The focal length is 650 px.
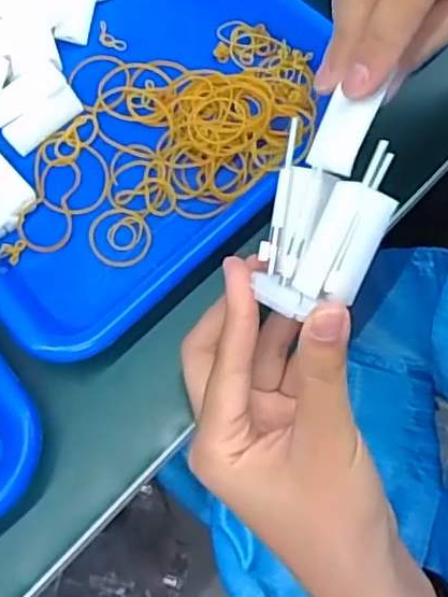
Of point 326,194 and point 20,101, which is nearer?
point 326,194

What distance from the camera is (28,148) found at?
362mm

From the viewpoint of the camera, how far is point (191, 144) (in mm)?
359

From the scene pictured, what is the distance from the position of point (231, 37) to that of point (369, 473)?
26.4cm

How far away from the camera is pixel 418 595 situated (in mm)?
285

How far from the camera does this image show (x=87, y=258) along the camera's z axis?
34.5 centimetres

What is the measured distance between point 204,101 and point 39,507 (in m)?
0.221

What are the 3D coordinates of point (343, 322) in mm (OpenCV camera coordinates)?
(44, 7, 251)

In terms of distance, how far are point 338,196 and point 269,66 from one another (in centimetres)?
17.4

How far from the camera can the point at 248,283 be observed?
0.262m

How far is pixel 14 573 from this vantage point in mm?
303

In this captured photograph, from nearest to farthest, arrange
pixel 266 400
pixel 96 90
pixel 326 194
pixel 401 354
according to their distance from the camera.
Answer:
pixel 326 194 → pixel 266 400 → pixel 96 90 → pixel 401 354

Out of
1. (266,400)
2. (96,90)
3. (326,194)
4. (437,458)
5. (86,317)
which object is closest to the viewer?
(326,194)

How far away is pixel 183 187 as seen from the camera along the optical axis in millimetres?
354

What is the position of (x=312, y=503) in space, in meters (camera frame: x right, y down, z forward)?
(0.033, 0.074, 0.268)

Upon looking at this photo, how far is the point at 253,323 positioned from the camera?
260 millimetres

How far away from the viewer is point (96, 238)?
0.348 metres

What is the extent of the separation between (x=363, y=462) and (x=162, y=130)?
205 mm

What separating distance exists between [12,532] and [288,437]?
13.3 cm

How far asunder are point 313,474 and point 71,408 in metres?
0.126

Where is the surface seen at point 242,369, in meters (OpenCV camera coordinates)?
(0.007, 0.025, 0.263)

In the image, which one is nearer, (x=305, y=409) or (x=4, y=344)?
(x=305, y=409)

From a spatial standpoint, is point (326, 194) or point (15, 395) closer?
point (326, 194)
